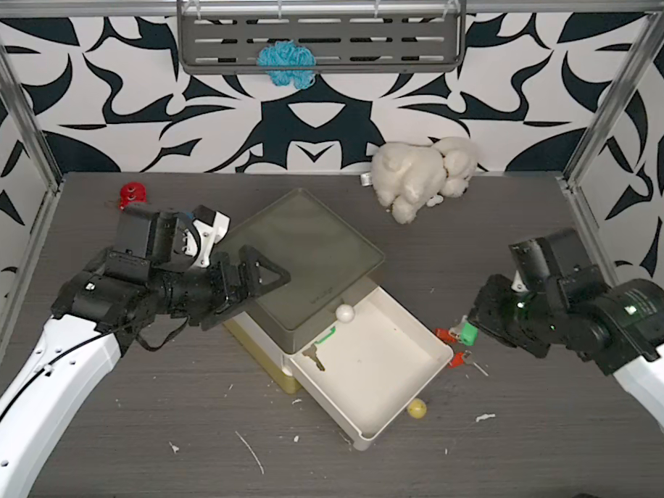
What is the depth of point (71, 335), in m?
0.500
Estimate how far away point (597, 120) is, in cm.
114.6
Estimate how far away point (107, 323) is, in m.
0.511
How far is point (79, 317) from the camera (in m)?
0.516
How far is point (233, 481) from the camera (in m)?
0.827
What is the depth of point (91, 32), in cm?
100.0
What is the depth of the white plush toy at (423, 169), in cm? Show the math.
Physical size ≈ 23.0 cm
Edge pixels: (375, 195), (471, 143)
Size in pixels = √((471 - 375)² + (195 - 143)²) = 109 px
Focal length ≈ 550 px
Distance = focal length × physical size / size in pixels = 550 × 23.0 / 109 = 116.1 cm
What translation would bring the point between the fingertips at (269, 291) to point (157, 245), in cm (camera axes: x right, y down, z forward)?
-11.5, -6.6, -14.1
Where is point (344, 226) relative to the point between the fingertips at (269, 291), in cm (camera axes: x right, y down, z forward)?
11.4, -8.9, 13.4
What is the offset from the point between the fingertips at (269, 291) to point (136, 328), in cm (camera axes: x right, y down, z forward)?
-12.5, 1.6, -18.5
